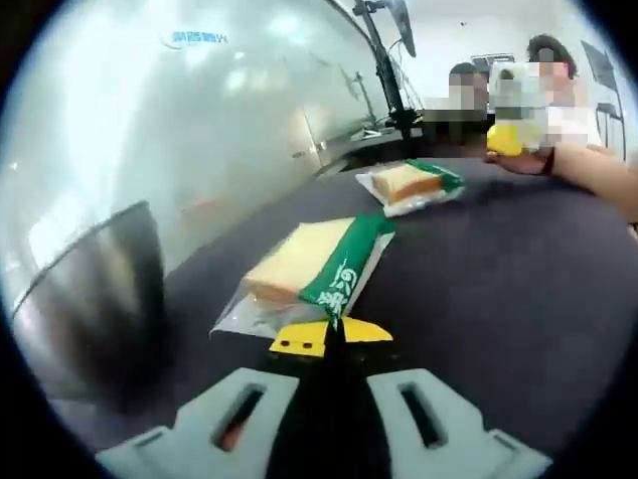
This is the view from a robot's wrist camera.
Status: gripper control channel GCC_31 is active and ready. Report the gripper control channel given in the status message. GCC_31
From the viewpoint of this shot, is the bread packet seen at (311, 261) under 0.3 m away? Yes
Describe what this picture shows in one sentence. A wide-angle view past a gripper shows two packaged pieces of bread on a dark table, with a shiny metal container on the left and people in the background.
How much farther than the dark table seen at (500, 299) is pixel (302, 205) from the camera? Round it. About 0.32 m further away.
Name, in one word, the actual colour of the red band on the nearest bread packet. Green
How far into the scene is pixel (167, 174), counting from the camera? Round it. Roughly 0.33 m.
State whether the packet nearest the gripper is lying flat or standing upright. Lying flat
